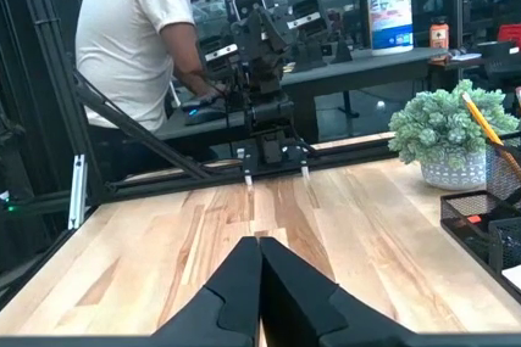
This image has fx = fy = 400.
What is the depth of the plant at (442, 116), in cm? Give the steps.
Physical size ≈ 9.9 cm
Edges: (425, 92), (469, 152)
Apparent size = √((469 − 425)² + (152 − 92)²) = 74 px
Distance from the camera = focal length × physical size ÷ apparent size = 400 × 9.9 ÷ 74 = 53.5 cm
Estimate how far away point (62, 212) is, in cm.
79.9
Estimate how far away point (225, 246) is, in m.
0.524
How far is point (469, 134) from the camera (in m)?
0.481
